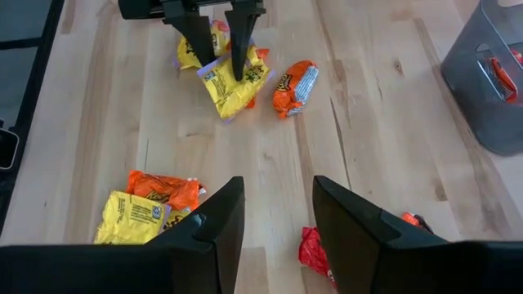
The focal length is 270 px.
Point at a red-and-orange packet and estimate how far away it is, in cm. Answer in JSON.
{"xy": [173, 191], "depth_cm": 25.5}
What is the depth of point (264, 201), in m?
0.262
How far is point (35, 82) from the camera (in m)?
0.345
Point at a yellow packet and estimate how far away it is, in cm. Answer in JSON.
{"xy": [233, 93], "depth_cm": 28.5}
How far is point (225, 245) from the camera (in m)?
0.067
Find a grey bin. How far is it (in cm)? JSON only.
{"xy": [491, 36], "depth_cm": 21.9}
